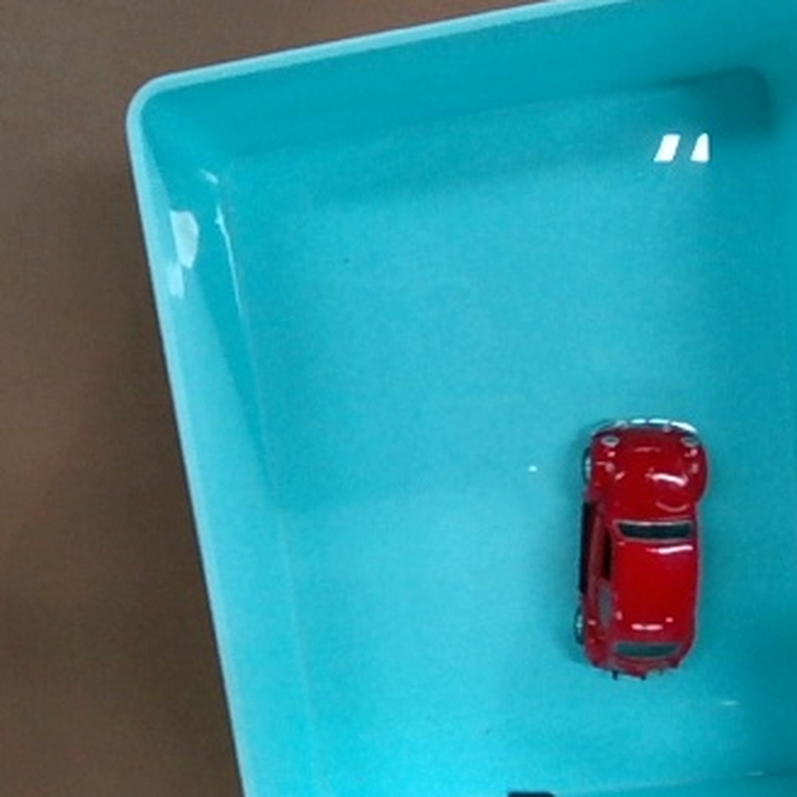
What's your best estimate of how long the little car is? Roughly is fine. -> Looks like 103 mm.
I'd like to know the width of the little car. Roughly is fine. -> Somewhere near 44 mm.
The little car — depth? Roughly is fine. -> Around 365 mm.
